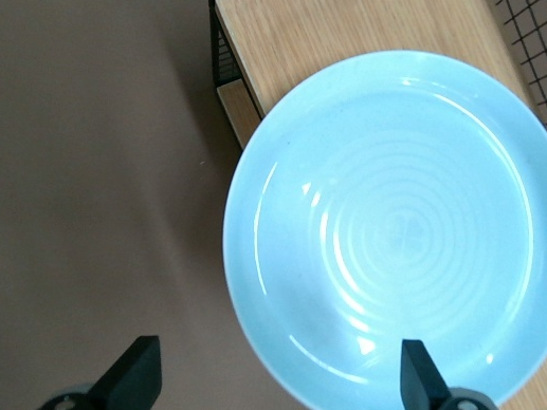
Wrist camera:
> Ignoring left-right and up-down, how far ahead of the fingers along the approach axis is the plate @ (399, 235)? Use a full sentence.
Counting only the direction the gripper points, the plate is ahead of the jaw tips by 0.054 meters.
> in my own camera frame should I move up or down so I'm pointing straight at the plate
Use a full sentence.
Judging by the wrist camera, the tool tip reaches alignment with the plate by moving up.
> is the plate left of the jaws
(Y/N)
N
